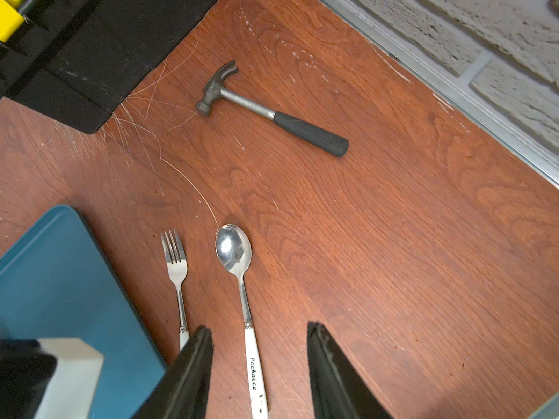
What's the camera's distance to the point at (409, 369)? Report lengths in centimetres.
That's 21.1 cm.
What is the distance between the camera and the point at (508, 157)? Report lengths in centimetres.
Maybe 23.4 cm.
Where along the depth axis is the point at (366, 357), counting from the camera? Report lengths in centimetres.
21.6 cm, roughly.
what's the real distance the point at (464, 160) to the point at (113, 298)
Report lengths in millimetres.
About 390 mm, straight-line.
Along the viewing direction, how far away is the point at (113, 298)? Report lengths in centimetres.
25.4 cm from the camera.
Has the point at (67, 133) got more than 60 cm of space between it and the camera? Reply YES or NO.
NO.
